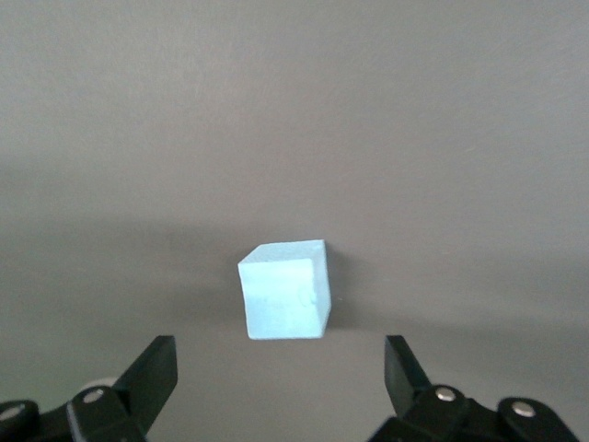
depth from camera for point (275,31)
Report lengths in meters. 0.281 m.
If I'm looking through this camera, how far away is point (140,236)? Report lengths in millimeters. 337 mm.
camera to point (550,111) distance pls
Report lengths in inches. 10.1 in.
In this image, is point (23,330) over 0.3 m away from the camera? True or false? True.
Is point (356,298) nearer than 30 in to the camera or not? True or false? True.
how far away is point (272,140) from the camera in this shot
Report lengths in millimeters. 297 mm.
